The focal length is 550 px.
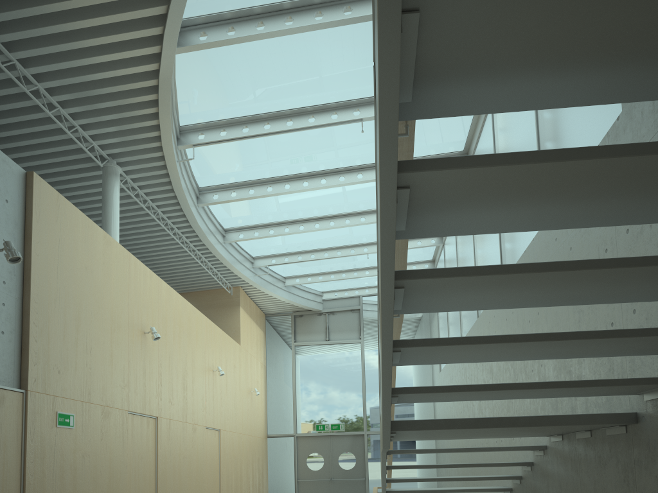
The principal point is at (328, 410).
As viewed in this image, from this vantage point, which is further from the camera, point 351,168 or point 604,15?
point 351,168

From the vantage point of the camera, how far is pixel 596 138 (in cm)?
388

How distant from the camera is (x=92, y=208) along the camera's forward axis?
8.40 m

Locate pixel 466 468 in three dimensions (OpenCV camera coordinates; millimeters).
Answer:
(2495, 1072, 9884)

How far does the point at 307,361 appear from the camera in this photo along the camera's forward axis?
51.3ft

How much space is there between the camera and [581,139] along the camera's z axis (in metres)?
4.16

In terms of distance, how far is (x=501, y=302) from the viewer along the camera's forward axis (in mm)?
2380

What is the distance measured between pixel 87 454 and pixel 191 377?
3544mm

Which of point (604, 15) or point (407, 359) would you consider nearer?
point (604, 15)

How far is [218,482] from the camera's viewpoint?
10.7 m

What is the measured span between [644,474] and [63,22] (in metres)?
5.91

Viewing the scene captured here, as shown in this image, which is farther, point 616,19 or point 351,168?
point 351,168

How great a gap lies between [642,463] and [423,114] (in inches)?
104

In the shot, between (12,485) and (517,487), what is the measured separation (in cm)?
517

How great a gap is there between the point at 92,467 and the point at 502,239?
5507mm

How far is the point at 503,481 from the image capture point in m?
7.02

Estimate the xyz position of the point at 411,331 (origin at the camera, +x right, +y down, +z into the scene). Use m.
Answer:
(2.34, -2.22, 15.45)

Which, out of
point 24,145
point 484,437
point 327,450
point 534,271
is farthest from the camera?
point 327,450

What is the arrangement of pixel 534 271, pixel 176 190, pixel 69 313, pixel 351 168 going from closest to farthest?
1. pixel 534 271
2. pixel 69 313
3. pixel 176 190
4. pixel 351 168

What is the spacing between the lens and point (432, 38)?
1.29 m

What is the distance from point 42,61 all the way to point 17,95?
0.69m

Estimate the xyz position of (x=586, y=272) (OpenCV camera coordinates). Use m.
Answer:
(0.95, -0.51, 2.02)

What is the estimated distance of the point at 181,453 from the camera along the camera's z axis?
8670mm
